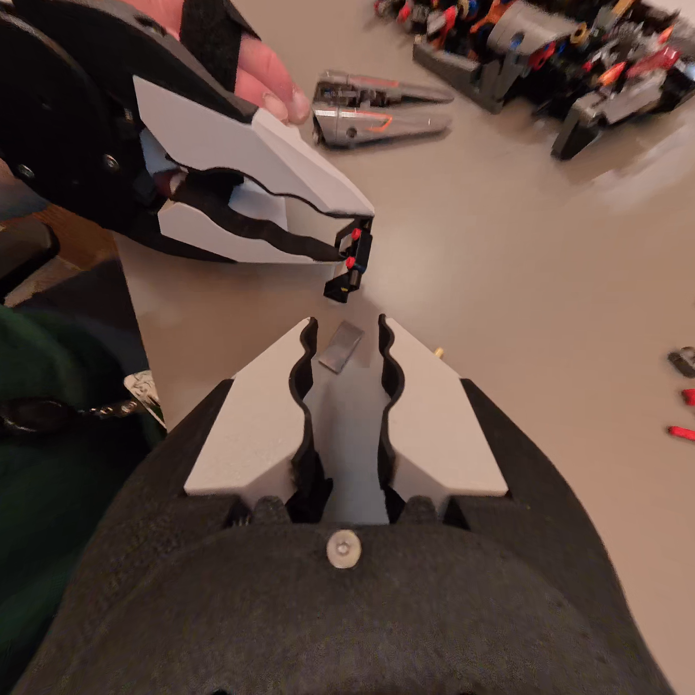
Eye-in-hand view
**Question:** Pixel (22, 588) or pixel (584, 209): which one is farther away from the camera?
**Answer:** Pixel (584, 209)

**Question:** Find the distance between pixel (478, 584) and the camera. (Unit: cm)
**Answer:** 4.5 cm

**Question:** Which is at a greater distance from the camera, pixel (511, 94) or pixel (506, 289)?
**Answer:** Pixel (511, 94)

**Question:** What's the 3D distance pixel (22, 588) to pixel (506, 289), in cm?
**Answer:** 29.9 cm

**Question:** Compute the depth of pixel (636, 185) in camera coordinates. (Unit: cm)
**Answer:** 18.4 cm

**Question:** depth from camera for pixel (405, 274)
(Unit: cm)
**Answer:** 19.6 cm

